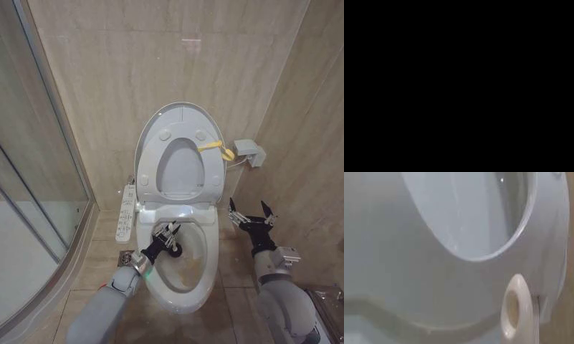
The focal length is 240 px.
Question: Which is nearer to us in this shot, the point at (352,173) or the point at (439,192)?
Answer: the point at (352,173)

Question: Which is nearer to us in this shot, the point at (441,224) or the point at (573,289)?
Answer: the point at (441,224)

Question: Which is nearer to us in this shot, the point at (569,281) or the point at (458,198)?
Answer: the point at (458,198)

Question: What's the camera's distance to the point at (518,191)?
Answer: about 39 cm

